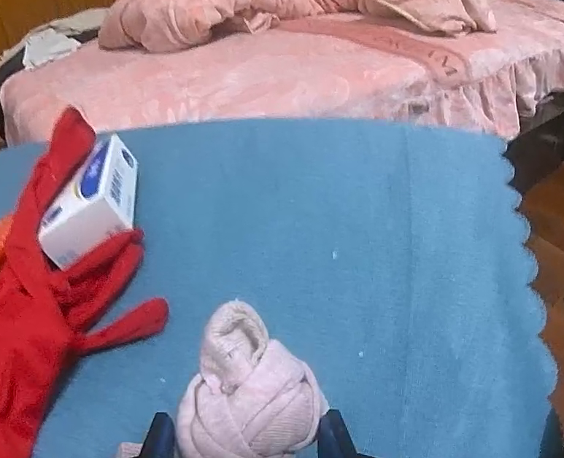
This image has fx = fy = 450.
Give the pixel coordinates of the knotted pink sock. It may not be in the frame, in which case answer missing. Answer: 246,402
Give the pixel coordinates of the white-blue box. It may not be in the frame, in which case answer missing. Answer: 93,206
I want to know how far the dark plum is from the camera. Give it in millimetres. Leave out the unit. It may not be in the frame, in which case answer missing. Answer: missing
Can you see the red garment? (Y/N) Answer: Y.
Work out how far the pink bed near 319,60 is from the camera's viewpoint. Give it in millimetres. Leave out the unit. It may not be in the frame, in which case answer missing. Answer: 760
